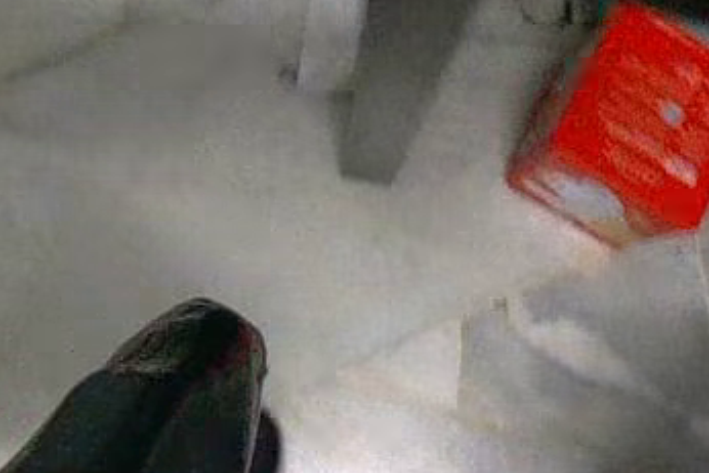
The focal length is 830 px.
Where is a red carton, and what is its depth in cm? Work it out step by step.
Position in the image: (628, 146)
Endpoints: (583, 226), (693, 36)
Span in pixels = sqrt((693 - 583)**2 + (226 - 36)**2) = 220 px
Physical span ~ 15.3 cm
Distance from the camera = focal length * physical span / span in pixels = 830 * 15.3 / 220 = 57.7 cm
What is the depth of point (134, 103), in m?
0.586
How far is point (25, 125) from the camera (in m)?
0.575
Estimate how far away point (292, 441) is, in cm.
60.8
